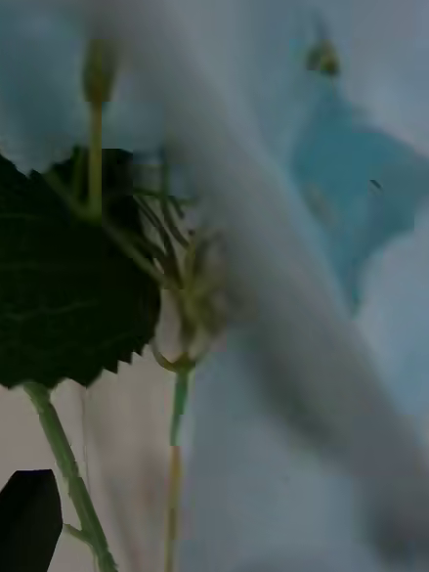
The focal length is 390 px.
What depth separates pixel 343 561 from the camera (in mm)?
141

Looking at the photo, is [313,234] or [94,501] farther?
[94,501]

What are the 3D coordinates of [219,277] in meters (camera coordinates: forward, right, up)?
(0.117, 0.001, 0.003)

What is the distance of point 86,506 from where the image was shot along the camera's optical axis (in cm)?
14.9

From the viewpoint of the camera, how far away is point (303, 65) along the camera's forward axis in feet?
0.35

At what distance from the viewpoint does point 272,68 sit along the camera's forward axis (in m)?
0.10

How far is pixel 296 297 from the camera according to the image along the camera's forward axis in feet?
0.39

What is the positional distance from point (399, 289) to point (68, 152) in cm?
10.7

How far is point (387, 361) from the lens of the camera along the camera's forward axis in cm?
12.8

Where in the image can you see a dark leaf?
(54, 269)

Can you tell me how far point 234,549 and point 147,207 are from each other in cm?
13.1

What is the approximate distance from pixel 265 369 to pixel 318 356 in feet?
0.06

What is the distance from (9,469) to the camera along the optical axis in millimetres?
150

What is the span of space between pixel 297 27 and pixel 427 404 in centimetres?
12.3

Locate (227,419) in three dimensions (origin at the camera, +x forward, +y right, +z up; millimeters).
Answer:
(137, 5, -48)

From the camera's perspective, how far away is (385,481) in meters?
0.14

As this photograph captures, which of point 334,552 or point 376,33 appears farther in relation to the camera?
point 334,552

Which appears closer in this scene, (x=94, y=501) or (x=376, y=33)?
(x=376, y=33)
